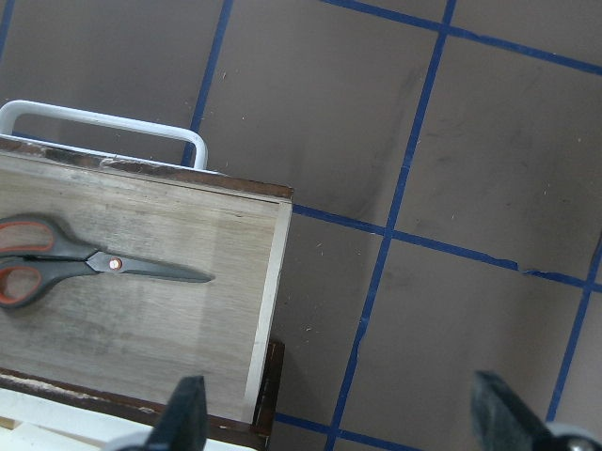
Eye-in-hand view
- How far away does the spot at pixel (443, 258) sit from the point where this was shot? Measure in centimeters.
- 49.5 centimetres
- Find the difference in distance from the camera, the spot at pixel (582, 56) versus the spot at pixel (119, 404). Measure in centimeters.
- 19.8 centimetres
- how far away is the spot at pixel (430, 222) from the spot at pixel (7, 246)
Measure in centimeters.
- 41.6 centimetres
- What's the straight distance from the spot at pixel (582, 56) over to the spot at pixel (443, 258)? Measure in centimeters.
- 27.5 centimetres
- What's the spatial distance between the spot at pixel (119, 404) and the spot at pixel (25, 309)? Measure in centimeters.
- 15.1 centimetres
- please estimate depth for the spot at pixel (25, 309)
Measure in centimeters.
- 37.4 centimetres
